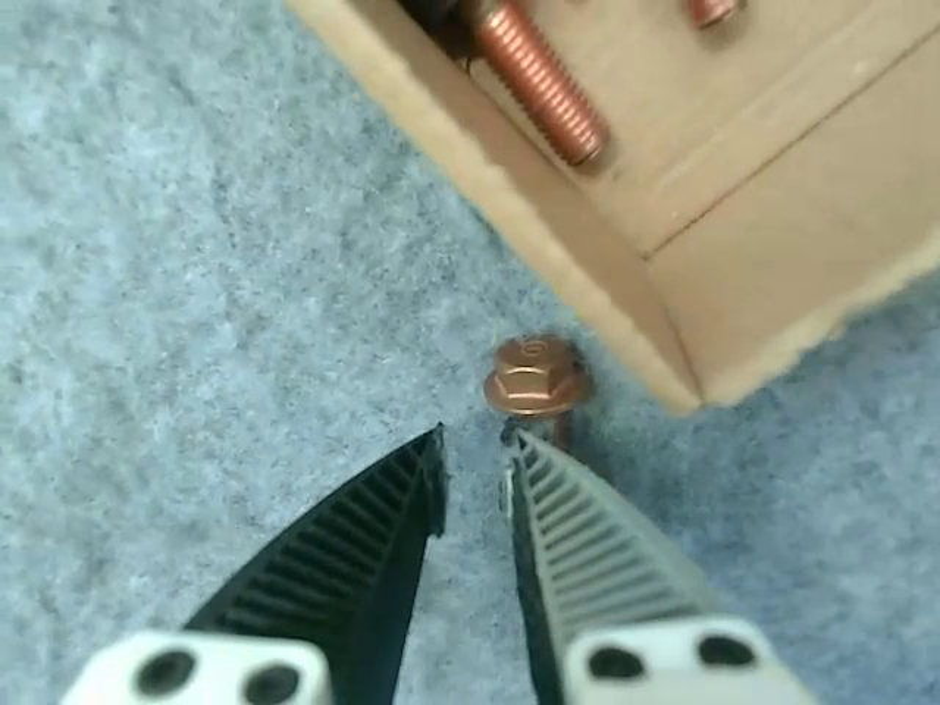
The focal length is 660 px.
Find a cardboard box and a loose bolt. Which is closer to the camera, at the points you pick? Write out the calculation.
Cardboard box: pixel (589, 257), depth ≈ 8.5 cm
Loose bolt: pixel (538, 381), depth ≈ 12.5 cm
Depths: 8.5 < 12.5
Closer: cardboard box
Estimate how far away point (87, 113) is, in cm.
12.5
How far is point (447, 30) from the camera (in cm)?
11.0
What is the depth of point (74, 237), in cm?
13.5
